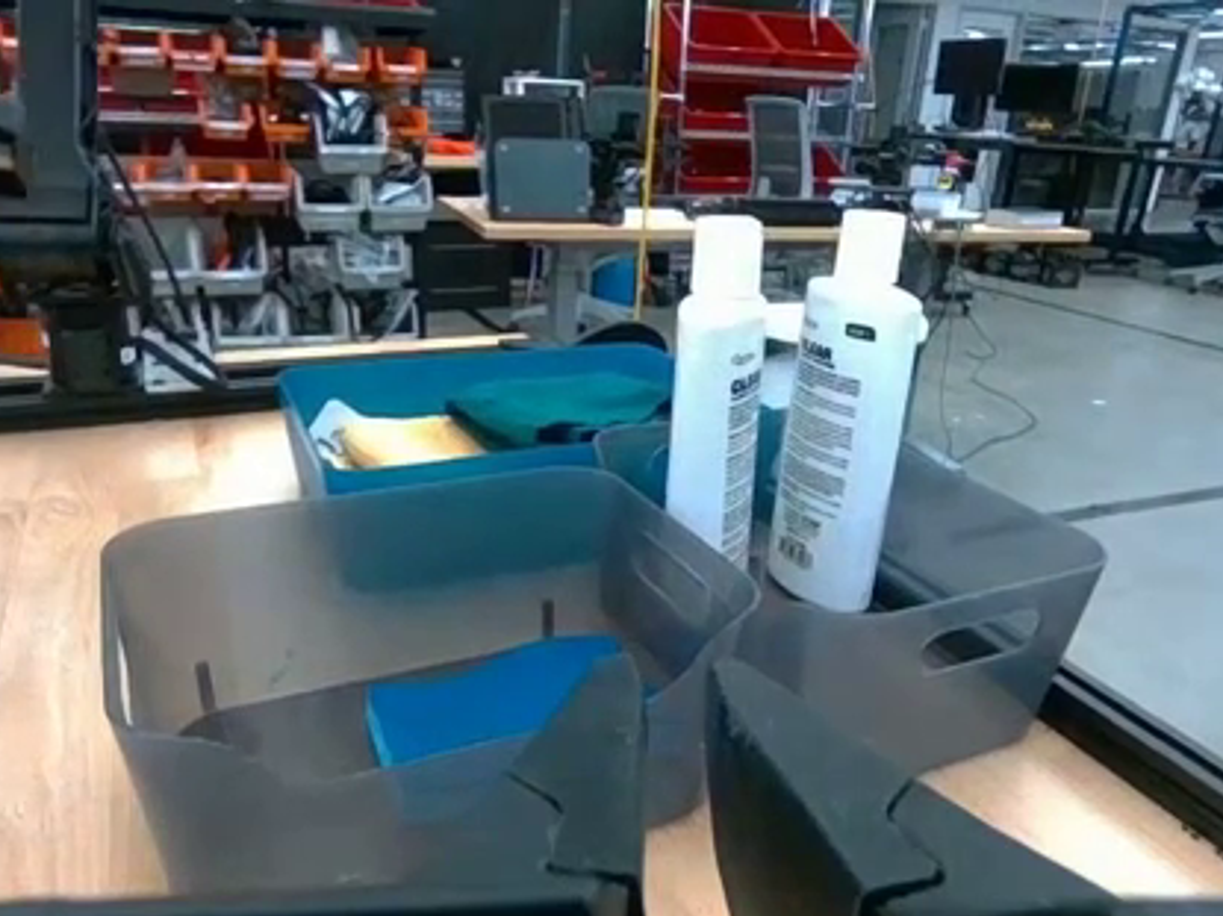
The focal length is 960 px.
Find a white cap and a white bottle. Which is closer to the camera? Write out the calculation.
White cap: at (726, 260), depth ≈ 36.5 cm
White bottle: at (864, 319), depth ≈ 40.6 cm
Compare the depths: 36.5 < 40.6
Answer: white cap
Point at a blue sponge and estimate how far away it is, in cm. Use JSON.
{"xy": [437, 717], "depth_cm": 34.4}
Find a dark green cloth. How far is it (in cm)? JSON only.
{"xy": [549, 410], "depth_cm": 55.8}
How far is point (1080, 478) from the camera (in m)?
3.013
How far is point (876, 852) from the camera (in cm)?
6.4
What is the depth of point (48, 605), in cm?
44.6
